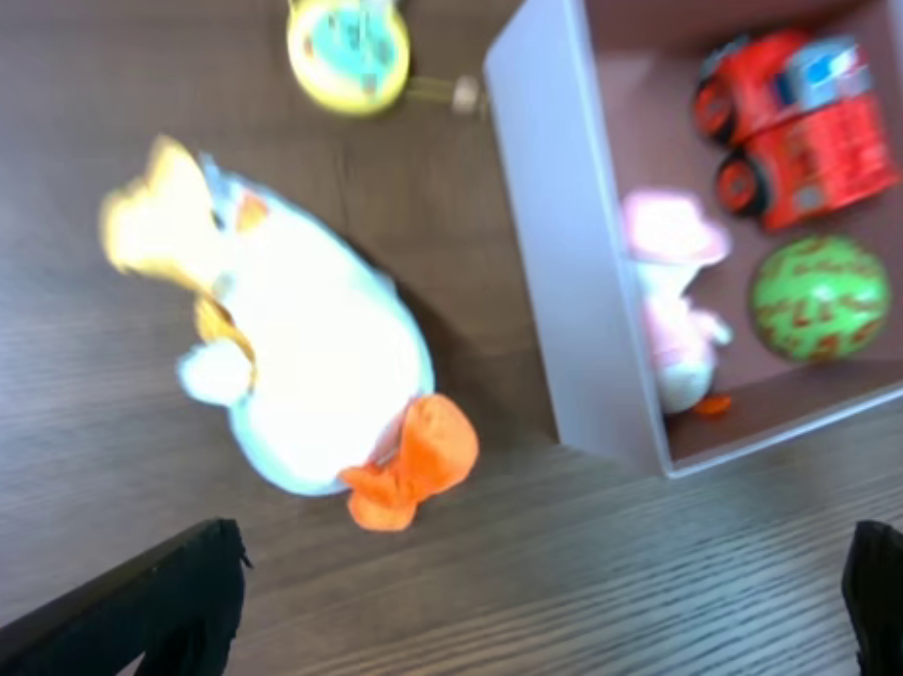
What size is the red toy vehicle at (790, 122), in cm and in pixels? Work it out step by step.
Physical size ≈ 9.2 cm
Opposite edges: (765, 38), (817, 214)
Size in pixels = sqrt((817 - 765)^2 + (214 - 38)^2) = 184 px
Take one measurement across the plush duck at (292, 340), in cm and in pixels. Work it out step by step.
Physical size ≈ 14.5 cm
Opposite edges: (145, 176), (431, 495)
Size in pixels = sqrt((431 - 145)^2 + (495 - 176)^2) = 428 px
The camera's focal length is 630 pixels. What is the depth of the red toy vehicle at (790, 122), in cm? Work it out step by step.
Depth = focal length * physical size / size in pixels = 630 * 9.2 / 184 = 31.5 cm
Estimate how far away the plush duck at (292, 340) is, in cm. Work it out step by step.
Depth = focal length * physical size / size in pixels = 630 * 14.5 / 428 = 21.3 cm
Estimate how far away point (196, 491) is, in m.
0.248
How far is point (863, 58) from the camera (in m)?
0.319
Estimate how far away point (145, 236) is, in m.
0.206
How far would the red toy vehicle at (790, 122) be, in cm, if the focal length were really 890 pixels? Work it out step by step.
Depth = focal length * physical size / size in pixels = 890 * 9.2 / 184 = 44.5 cm
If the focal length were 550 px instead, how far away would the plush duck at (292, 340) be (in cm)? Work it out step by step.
Depth = focal length * physical size / size in pixels = 550 * 14.5 / 428 = 18.6 cm
